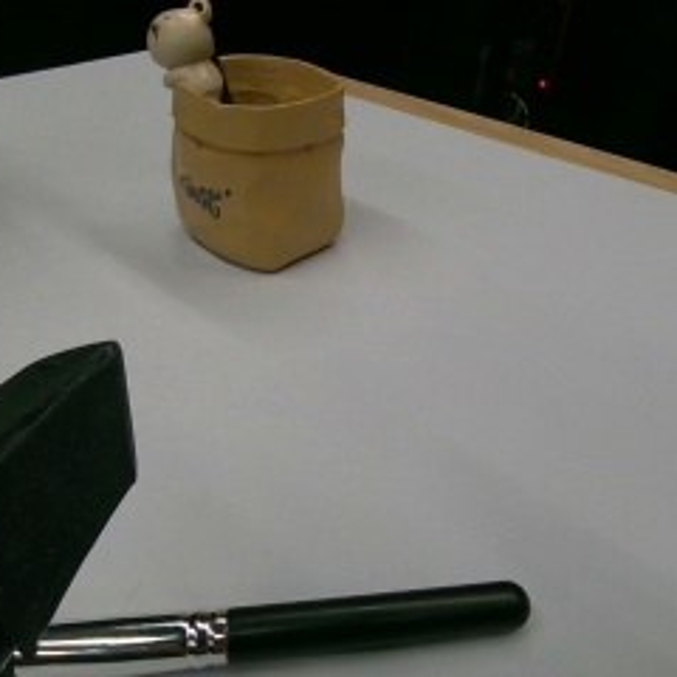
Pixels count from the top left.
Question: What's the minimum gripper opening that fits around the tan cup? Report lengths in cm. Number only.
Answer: 7.5

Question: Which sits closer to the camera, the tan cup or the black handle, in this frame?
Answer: black handle

